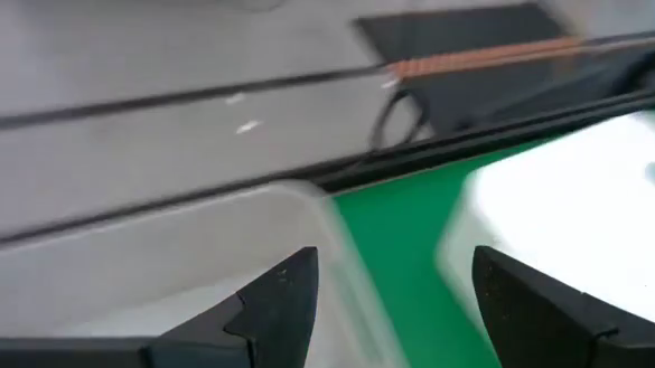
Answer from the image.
the white tray at x=582, y=213 left/right from fingers	Right 130 millimeters.
end effector approach distance the white tray at x=582, y=213	118 millimeters.
